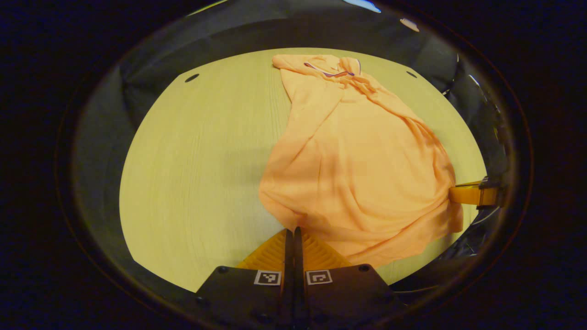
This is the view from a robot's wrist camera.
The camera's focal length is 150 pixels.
[INFO] the surface at (223,197) distance to camera (m): 0.165
[INFO] the surface at (285,205) camera depth (m): 0.157
[INFO] far object the surface at (288,136) vs the surface at (384,210): surface at (288,136)
[INFO] Euclidean distance the surface at (364,173) to the surface at (285,205) (m): 0.107
